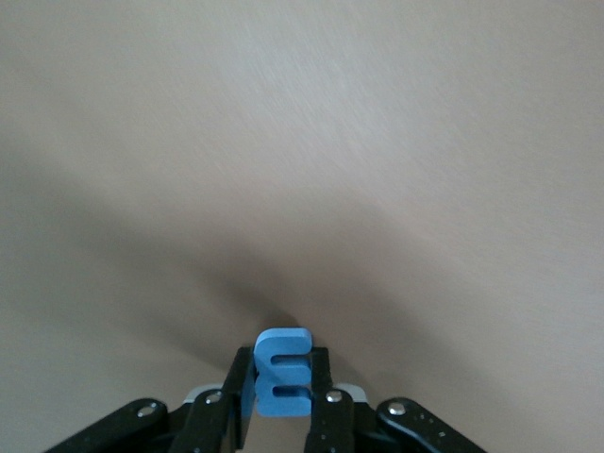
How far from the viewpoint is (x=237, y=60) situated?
148 millimetres

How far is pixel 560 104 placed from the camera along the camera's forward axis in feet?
0.473

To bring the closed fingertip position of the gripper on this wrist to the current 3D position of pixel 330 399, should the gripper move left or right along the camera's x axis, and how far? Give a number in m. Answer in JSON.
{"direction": "right", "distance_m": 0.019}

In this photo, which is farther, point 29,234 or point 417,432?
point 29,234

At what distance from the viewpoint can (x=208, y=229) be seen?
15.8cm

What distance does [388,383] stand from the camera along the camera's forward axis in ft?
0.540

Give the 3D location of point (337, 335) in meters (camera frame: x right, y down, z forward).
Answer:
(0.014, 0.047, 0.162)

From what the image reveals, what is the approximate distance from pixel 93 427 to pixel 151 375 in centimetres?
7.0

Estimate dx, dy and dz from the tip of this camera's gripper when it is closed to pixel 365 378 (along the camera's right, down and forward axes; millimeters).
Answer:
(38, 5, 0)

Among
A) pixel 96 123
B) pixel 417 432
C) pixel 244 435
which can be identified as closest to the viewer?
pixel 417 432

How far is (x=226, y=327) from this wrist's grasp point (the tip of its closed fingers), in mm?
31

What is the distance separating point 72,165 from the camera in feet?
0.515

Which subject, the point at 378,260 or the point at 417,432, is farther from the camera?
the point at 378,260

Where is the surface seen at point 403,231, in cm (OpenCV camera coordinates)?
(4.2, 0.0, 15.4)

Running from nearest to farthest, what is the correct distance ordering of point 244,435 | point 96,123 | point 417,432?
point 417,432, point 244,435, point 96,123

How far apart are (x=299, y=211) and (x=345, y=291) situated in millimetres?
40

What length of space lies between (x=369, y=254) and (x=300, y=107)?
6.8cm

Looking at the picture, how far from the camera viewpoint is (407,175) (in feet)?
0.495

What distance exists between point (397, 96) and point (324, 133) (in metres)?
0.033

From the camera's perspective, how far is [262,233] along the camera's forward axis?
0.516ft

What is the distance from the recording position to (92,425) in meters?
0.102

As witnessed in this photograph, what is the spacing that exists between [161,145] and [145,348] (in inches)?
3.63

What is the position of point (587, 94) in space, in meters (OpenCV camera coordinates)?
(0.111, -0.054, 0.143)

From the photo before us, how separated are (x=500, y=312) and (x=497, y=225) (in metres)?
0.039

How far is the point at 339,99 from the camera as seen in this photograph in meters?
0.148

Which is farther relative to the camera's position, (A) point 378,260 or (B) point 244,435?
(A) point 378,260
